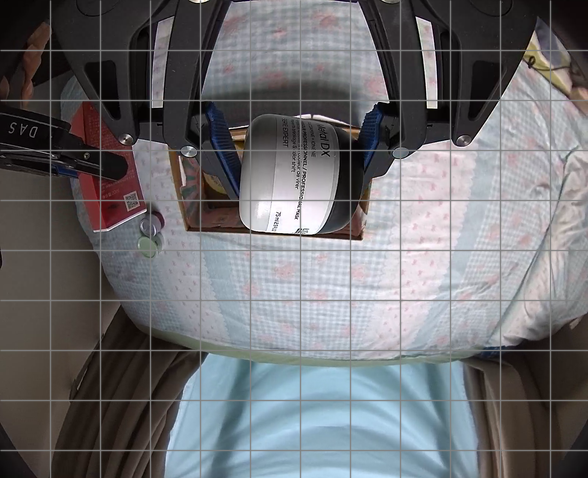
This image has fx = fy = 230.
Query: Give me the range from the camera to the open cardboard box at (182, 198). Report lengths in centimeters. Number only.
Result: 35.7
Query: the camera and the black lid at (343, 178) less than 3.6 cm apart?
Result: no
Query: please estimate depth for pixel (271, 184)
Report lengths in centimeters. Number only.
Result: 7.6
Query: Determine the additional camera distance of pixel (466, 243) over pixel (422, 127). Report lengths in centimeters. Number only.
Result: 37.0
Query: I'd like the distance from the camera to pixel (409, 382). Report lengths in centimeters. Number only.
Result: 82.5
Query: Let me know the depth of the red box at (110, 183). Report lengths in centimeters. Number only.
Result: 12.2
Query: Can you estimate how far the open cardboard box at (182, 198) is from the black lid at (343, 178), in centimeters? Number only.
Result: 35.7
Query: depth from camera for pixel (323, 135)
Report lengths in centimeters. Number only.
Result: 7.9
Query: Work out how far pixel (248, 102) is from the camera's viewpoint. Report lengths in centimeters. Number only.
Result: 33.8
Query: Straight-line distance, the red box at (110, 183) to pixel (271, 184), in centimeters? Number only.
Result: 13.9
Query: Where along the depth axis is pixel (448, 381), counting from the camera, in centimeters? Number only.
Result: 79.1
